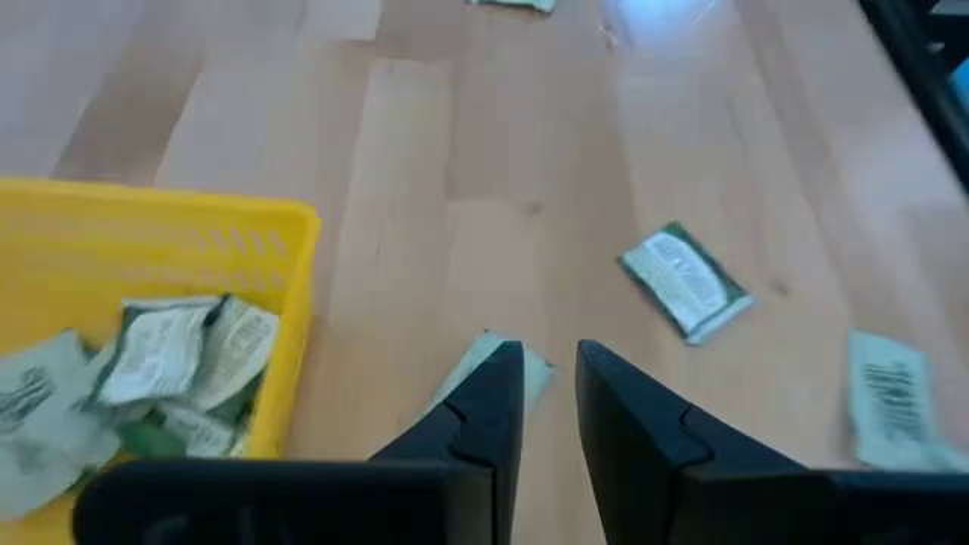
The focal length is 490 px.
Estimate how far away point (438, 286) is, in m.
0.216
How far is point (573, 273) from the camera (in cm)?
22.3
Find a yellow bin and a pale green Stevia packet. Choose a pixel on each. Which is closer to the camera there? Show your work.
Yellow bin: pixel (102, 242), depth ≈ 18.0 cm
Pale green Stevia packet: pixel (701, 297), depth ≈ 21.9 cm
Comparison: 18.0 < 21.9
Closer: yellow bin
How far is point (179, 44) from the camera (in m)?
0.281
